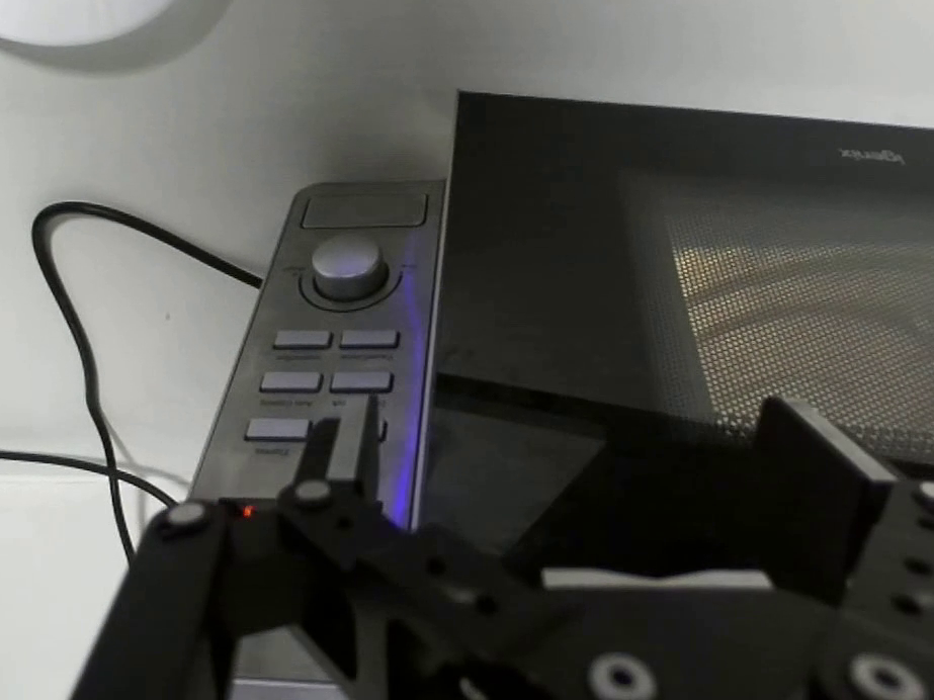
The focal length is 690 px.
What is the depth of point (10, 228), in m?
0.417
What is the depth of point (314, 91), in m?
0.338
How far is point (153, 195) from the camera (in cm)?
39.1
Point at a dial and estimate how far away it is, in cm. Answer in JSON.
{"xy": [349, 268], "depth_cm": 29.1}
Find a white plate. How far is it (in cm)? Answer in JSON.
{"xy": [38, 8], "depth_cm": 31.8}
